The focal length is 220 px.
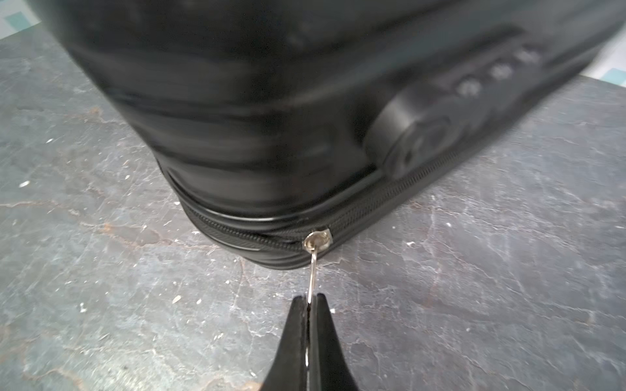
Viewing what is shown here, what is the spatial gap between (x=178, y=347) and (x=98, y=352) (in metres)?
0.06

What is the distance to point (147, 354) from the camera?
0.17m

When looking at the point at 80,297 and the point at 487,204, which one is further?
the point at 487,204

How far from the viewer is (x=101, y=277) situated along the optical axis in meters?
0.20

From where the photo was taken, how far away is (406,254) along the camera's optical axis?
208mm

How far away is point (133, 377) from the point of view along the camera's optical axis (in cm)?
16.2

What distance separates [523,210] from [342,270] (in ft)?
0.68

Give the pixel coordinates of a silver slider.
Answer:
(318,239)

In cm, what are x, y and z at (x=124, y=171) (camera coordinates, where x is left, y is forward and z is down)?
(21.1, 25.2, -2.1)

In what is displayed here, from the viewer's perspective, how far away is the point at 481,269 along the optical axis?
20.3 cm

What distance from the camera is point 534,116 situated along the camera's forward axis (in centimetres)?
30.7

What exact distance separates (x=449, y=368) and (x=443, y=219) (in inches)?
4.74

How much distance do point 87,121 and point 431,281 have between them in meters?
0.45

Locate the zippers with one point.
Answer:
[373,201]

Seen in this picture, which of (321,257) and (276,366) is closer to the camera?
(276,366)

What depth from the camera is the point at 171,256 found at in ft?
0.68

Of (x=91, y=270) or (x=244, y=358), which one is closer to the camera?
(x=244, y=358)

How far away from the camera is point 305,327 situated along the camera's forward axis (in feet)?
0.25

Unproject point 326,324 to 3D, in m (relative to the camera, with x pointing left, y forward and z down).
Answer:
(-0.006, 0.075, 0.043)
